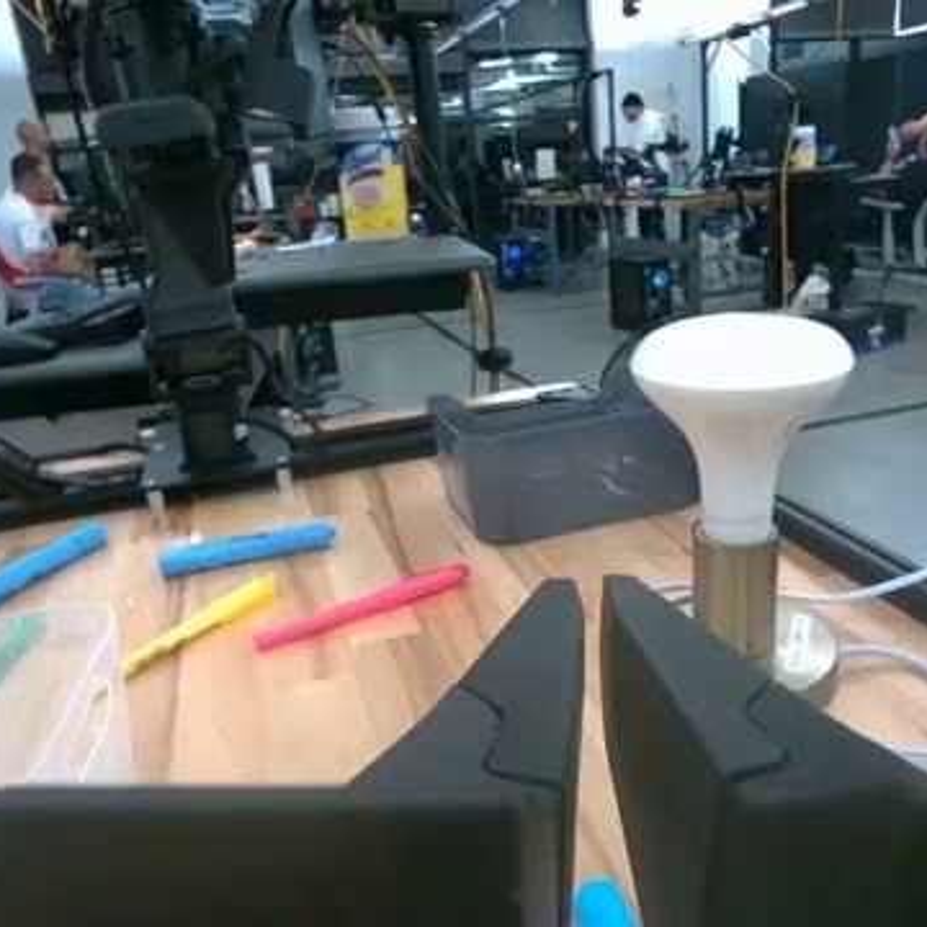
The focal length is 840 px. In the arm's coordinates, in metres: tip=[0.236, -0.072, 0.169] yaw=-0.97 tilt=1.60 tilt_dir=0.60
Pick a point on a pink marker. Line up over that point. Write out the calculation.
Pink marker: pixel (436, 580)
Going straight down, the gripper lands: below the image
Gap right in the image ≈ -0.072 m
Gap up in the image ≈ 0.376 m
Image right, in the arm's axes = (cos(yaw), sin(yaw)) = (cos(-0.97), sin(-0.97)) = (0.565, -0.825)
Image up, in the arm's axes = (-sin(yaw), cos(yaw)) = (0.825, 0.565)
Move = gap right × image right + gap up × image up = -0.072 × (0.565, -0.825) + 0.376 × (0.825, 0.565) = (0.270, 0.272) m
New position = tip + move = (0.236, -0.072) + (0.270, 0.272) = (0.506, 0.200) m
Distance to move = √(0.270² + 0.272²) = 0.383 m
Lined up before moving (within 0.02 m)? 0.383 ≥ 0.02, so no
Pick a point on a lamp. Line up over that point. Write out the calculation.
Lamp: pixel (740, 372)
Going straight down, the gripper lands: below the image
Gap right in the image ≈ 0.079 m
Gap up in the image ≈ 0.233 m
Image right, in the arm's axes = (cos(yaw), sin(yaw)) = (cos(-0.97), sin(-0.97)) = (0.565, -0.825)
Image up, in the arm's axes = (-sin(yaw), cos(yaw)) = (0.825, 0.565)
Move = gap right × image right + gap up × image up = 0.079 × (0.565, -0.825) + 0.233 × (0.825, 0.565) = (0.237, 0.066) m
New position = tip + move = (0.236, -0.072) + (0.237, 0.066) = (0.473, -0.006) m
Distance to move = √(0.237² + 0.066²) = 0.246 m
Lined up before moving (within 0.02 m)? 0.246 ≥ 0.02, so no
